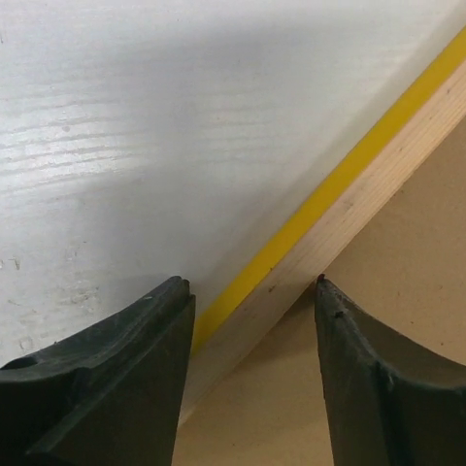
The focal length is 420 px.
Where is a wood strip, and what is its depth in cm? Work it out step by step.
Position in the image: (232, 342)
Edge pixels: (348, 187), (376, 213)
Apparent span = sqrt((376 - 348)^2 + (213 - 187)^2) = 38 px
Physical span ≈ 1.3 cm
Distance = focal length * physical span / apparent span = 420 * 1.3 / 38 = 14.4 cm
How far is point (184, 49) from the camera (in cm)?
12.9
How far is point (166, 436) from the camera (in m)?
0.11
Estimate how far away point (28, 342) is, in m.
0.14
